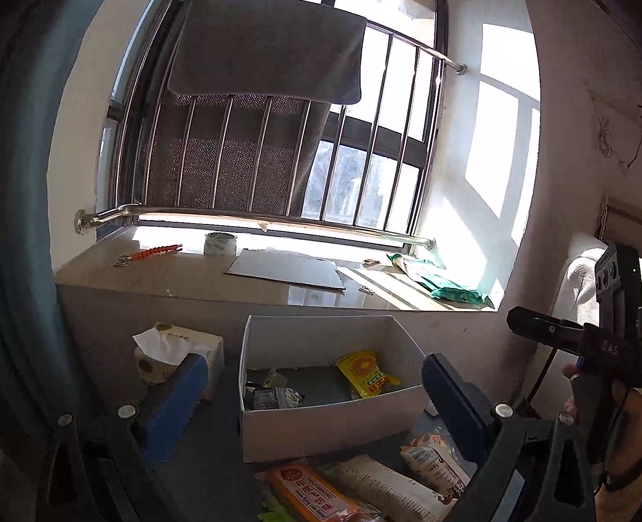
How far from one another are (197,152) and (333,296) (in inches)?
25.31

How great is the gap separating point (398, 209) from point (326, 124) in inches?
17.99

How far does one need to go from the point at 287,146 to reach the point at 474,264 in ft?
2.485

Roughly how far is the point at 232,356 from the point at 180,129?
2.384ft

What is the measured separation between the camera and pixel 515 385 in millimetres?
951

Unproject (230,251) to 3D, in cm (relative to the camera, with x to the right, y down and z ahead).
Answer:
(-25.2, -2.9, 69.4)

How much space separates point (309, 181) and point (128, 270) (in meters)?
0.649

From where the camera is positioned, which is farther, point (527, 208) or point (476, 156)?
point (476, 156)

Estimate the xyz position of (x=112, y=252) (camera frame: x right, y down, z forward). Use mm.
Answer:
(-560, -33, 537)

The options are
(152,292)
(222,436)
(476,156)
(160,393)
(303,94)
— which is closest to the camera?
(160,393)

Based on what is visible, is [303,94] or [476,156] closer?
[303,94]

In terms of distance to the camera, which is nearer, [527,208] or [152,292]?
[152,292]

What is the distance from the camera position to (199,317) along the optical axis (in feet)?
1.433

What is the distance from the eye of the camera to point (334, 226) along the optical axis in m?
0.926

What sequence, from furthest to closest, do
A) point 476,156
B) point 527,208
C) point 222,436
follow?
point 476,156
point 527,208
point 222,436

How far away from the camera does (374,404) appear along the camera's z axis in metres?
0.283

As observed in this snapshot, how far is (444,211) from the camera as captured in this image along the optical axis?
3.221 feet

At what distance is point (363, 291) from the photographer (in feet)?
2.043

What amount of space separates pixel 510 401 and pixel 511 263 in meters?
0.992

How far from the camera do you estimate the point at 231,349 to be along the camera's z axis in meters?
0.466

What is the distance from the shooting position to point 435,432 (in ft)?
1.162

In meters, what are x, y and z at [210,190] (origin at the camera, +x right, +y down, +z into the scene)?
(-0.367, -0.240, 0.796)

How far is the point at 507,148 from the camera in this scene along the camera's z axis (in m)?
0.651
